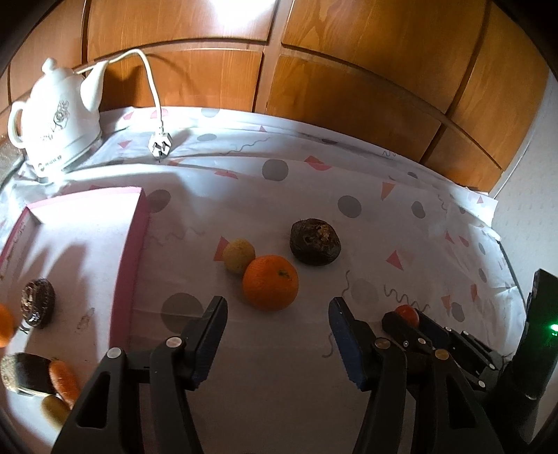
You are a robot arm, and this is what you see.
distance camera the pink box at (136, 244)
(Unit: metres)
Close to 0.142 metres.

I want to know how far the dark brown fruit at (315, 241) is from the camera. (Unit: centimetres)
It's 17.9 centimetres away.

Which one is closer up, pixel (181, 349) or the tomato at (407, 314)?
Pretty sure it's pixel (181, 349).

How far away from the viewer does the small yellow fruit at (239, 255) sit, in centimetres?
Looks like 15.5 centimetres.

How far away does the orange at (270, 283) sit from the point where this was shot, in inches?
Around 5.3 inches.

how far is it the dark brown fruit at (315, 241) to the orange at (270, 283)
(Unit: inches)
The distance is about 2.5 inches.

